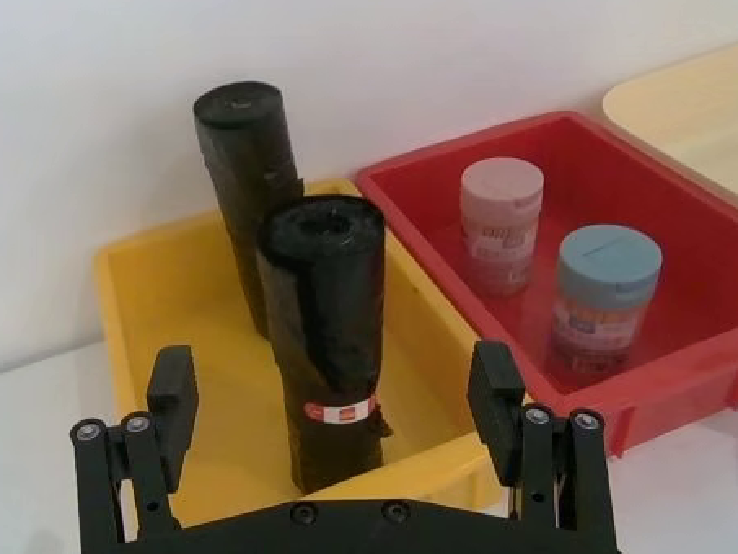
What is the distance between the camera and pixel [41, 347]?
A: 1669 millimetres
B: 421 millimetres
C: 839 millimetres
B
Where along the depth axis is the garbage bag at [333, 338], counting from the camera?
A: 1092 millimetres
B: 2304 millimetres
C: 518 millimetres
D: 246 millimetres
D
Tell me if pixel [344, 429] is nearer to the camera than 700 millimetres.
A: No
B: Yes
B
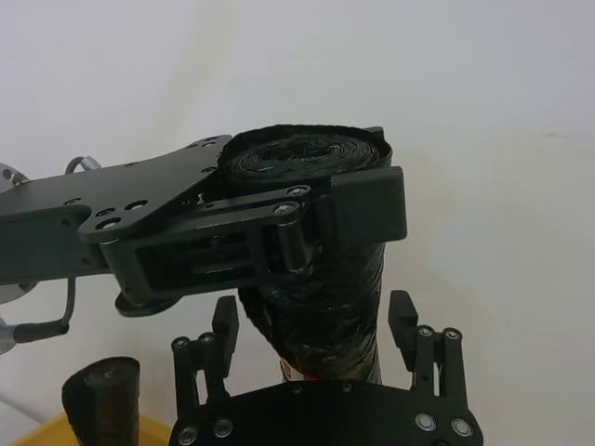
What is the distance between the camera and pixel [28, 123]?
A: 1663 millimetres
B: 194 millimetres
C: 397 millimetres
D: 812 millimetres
C
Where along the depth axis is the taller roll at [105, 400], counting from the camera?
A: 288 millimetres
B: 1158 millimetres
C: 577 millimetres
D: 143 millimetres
A
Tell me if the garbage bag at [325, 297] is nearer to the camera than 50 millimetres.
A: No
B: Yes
A
